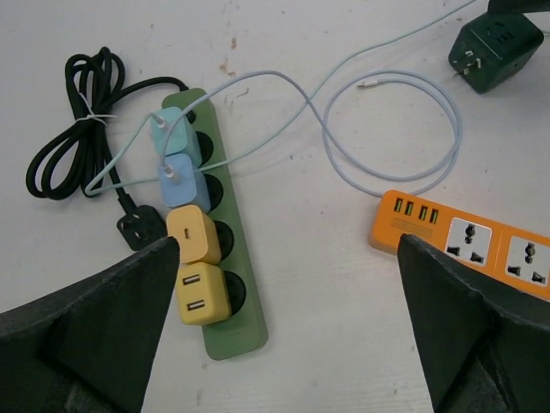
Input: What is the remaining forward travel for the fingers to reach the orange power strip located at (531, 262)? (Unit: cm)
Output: 7.4 centimetres
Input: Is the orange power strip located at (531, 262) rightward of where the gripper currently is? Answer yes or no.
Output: yes
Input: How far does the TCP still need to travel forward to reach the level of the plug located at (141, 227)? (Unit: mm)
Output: 113 millimetres
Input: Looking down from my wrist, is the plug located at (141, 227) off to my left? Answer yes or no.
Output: yes
